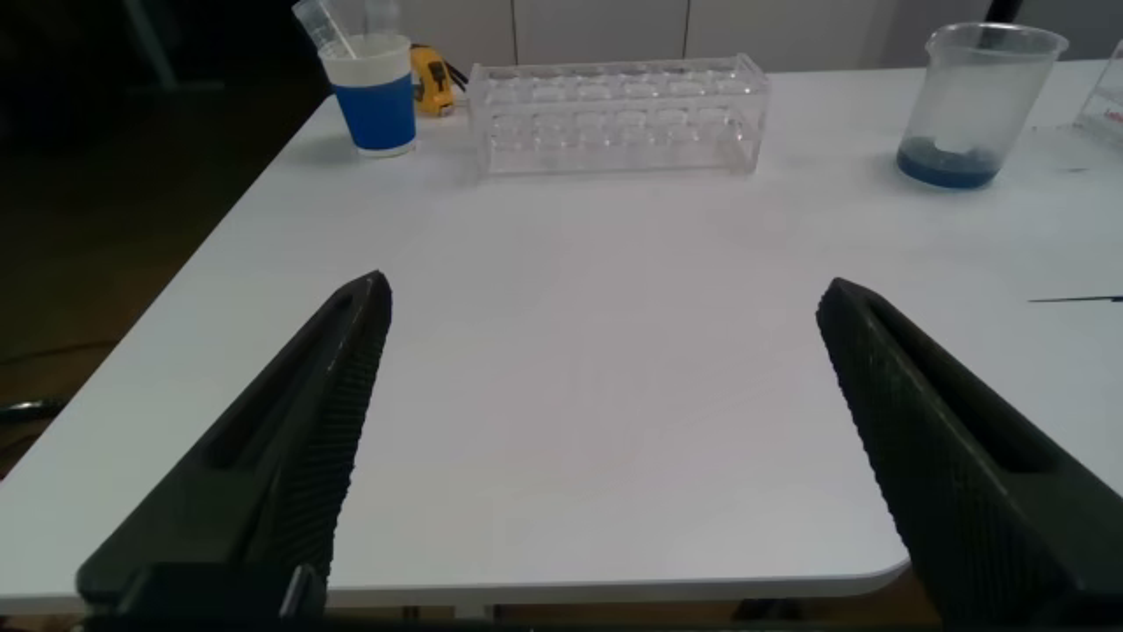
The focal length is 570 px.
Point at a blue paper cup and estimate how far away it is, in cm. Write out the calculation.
Position in the image: (369, 78)
Opposite edges: (364, 38), (371, 155)
Size in the image = sqrt((371 - 364)**2 + (155 - 38)**2) = 117 px
Real size ~ 9.8 cm
Distance from the camera = focal length * real size / size in the image = 570 * 9.8 / 117 = 47.7 cm
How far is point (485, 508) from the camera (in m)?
0.248
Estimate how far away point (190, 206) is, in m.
2.035
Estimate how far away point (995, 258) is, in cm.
37.4
